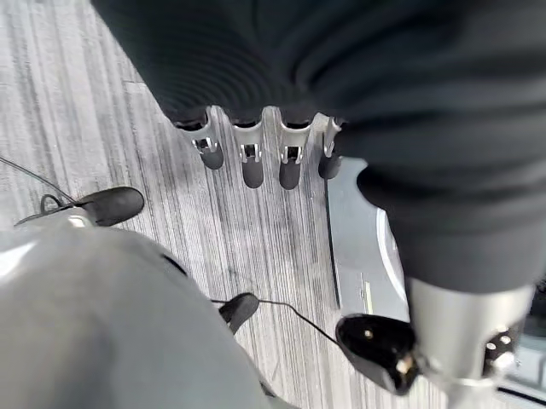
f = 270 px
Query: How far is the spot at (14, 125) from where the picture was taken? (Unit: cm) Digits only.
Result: 43.1
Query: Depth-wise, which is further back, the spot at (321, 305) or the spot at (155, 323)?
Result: spot at (321, 305)
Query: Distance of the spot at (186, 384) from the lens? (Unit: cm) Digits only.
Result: 11.9
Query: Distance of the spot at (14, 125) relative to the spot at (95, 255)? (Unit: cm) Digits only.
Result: 43.6
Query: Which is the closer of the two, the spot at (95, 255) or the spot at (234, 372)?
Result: spot at (234, 372)
